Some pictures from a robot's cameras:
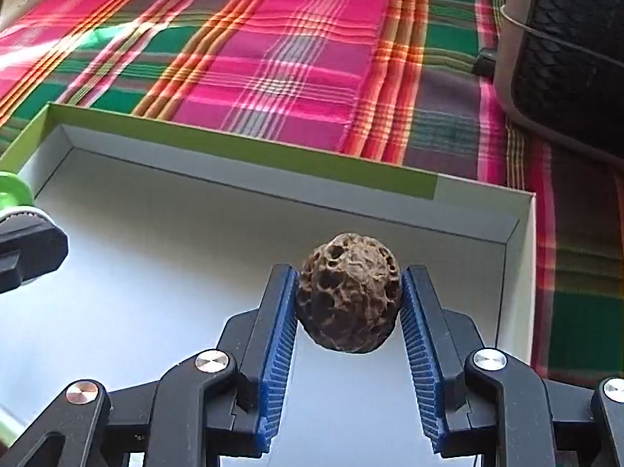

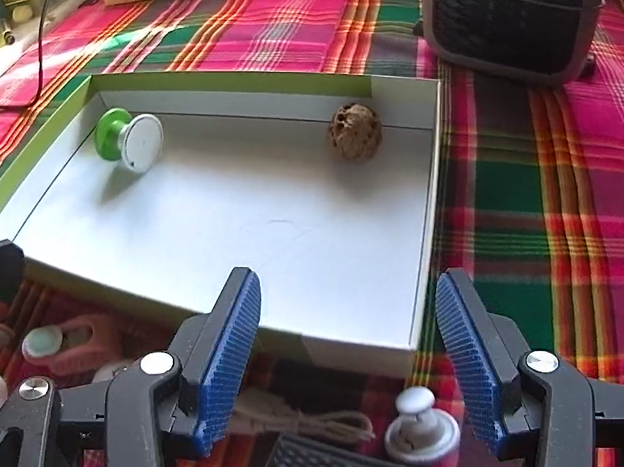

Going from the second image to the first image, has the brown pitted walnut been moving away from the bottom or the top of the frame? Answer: The top.
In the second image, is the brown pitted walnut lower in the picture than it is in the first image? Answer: No.
